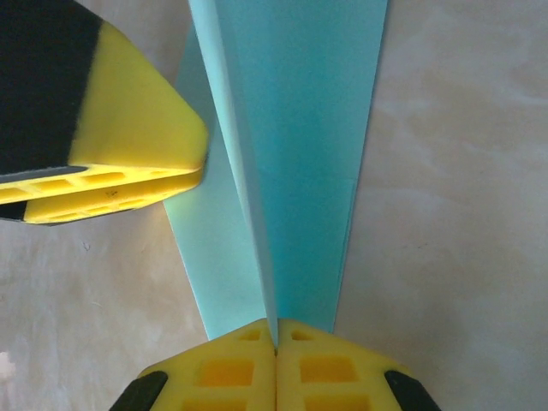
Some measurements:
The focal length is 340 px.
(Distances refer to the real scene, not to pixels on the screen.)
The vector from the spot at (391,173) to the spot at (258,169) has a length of 4.5 cm.
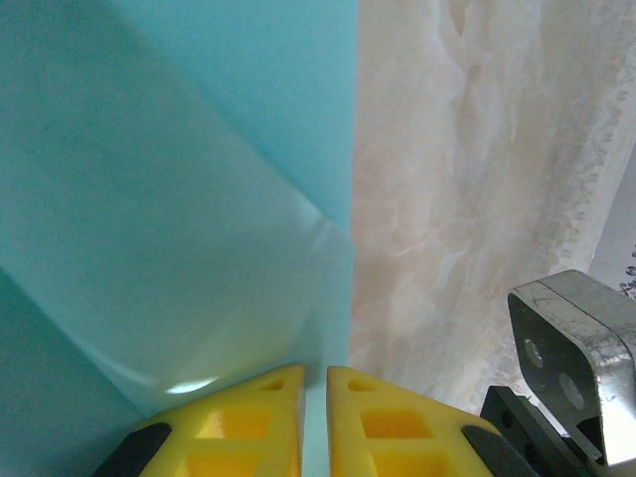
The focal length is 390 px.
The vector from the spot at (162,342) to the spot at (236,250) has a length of 2.0 cm.
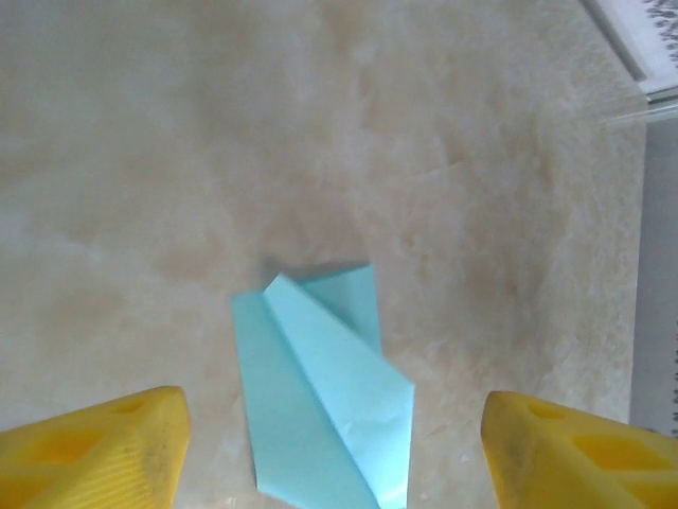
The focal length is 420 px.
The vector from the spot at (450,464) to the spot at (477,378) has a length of 7.1 cm.
